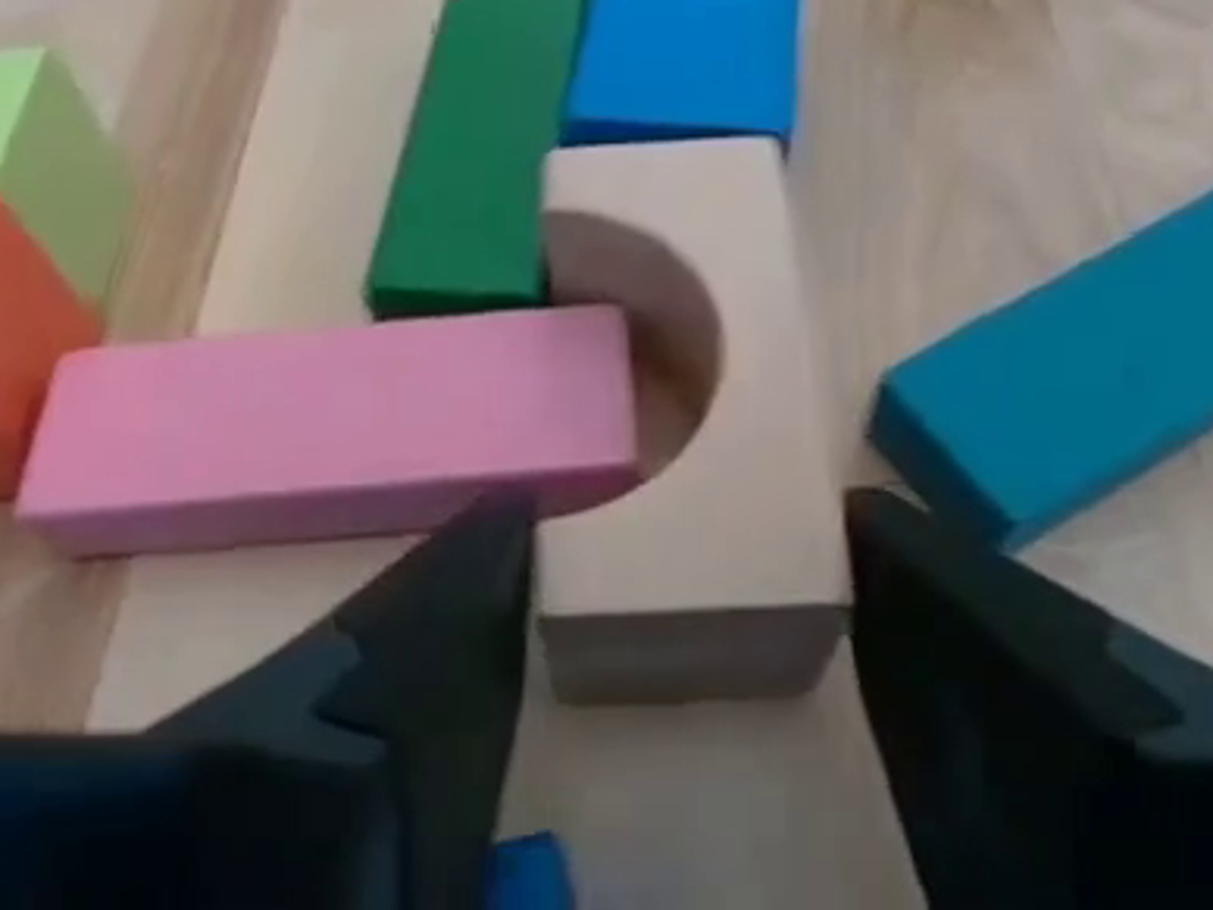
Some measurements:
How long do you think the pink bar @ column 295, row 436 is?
The true length of the pink bar @ column 295, row 436, not its pixel size, is 7 cm.
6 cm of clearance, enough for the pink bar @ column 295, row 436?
yes
